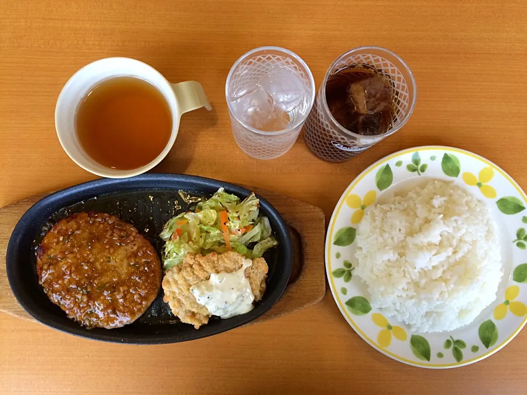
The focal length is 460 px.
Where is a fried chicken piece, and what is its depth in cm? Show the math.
Pixel: (203, 273)
Edges: (163, 298), (264, 261)
Size in the image = √((264 − 163)² + (298 − 261)²) = 108 px
True size ≈ 9.6 cm
Depth = focal length × true size / size in the image = 460 × 9.6 / 108 = 40.9 cm
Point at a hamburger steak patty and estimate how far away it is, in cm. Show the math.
Pixel: (98, 269)
Edges: (44, 237), (152, 301)
Size in the image = √((152 − 44)² + (301 − 237)²) = 126 px
True size ≈ 11.5 cm
Depth = focal length × true size / size in the image = 460 × 11.5 / 126 = 42.0 cm
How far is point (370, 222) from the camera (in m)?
0.438
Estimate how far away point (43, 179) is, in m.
0.450
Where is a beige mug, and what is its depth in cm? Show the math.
Pixel: (107, 71)
Edges: (55, 124), (202, 87)
Size in the image = √((202 − 55)² + (124 − 87)²) = 152 px
True size ≈ 13.0 cm
Depth = focal length × true size / size in the image = 460 × 13.0 / 152 = 39.3 cm
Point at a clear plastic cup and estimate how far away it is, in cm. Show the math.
Pixel: (337, 134)
Edges: (314, 153), (401, 60)
Size in the image = √((401 − 314)² + (153 − 60)²) = 127 px
True size ≈ 11.2 cm
Depth = focal length × true size / size in the image = 460 × 11.2 / 127 = 40.6 cm
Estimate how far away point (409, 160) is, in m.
0.449
